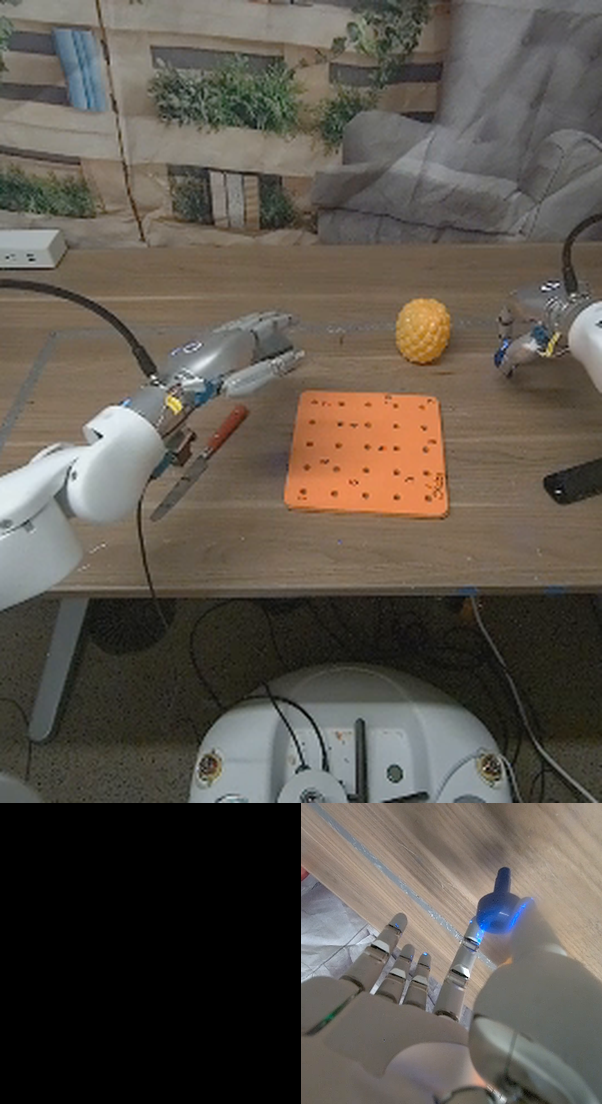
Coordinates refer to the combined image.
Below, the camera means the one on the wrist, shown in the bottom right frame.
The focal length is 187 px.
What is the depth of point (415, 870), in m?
0.240
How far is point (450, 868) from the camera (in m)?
0.206
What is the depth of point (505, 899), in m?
0.131
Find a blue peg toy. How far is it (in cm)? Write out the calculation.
Position in the image: (500, 903)
Edge pixels: (485, 895), (515, 906)
Apparent span = √((515 - 485)² + (906 - 895)²) = 32 px
Real span ≈ 2.2 cm
Distance from the camera = focal length · real span / apparent span = 187 · 2.2 / 32 = 12.9 cm
